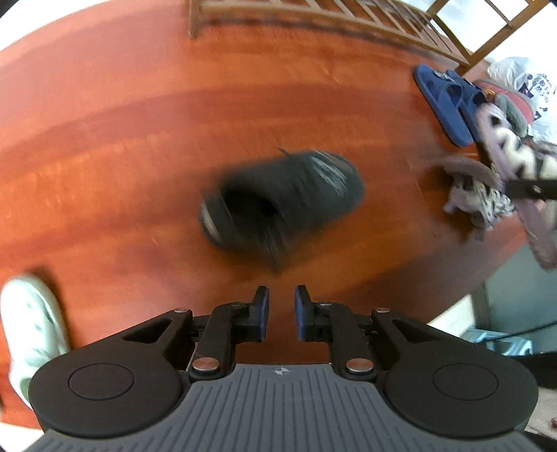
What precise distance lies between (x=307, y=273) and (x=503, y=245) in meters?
0.43

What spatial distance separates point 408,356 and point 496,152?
240 mm

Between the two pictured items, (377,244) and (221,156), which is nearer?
(221,156)

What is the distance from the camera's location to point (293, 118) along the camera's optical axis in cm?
29.7

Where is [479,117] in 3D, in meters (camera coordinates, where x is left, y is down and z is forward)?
(-0.205, -0.116, 0.196)

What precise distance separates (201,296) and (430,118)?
46.0 centimetres

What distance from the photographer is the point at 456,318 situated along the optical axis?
50.12 inches

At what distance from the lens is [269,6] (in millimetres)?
276

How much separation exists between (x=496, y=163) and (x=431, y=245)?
15.0 cm

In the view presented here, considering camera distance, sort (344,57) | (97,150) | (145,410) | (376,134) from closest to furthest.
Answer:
(145,410)
(97,150)
(376,134)
(344,57)

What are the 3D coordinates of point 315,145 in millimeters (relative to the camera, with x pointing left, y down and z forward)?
(-37, -99, 295)

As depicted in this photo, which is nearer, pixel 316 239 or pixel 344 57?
pixel 316 239

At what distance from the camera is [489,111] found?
18.6cm

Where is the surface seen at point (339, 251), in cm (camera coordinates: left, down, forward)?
(-5.8, 2.4, 27.0)

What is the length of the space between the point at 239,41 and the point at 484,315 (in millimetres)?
1868

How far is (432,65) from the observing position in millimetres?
464

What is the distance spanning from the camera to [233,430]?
0.04 meters

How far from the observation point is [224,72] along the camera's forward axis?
28.8cm

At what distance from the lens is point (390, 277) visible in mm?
280

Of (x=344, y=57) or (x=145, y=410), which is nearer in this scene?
(x=145, y=410)

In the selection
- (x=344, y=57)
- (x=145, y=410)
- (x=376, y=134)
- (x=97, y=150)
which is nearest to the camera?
(x=145, y=410)

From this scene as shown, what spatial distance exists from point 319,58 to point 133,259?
37.8 centimetres

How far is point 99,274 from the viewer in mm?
197
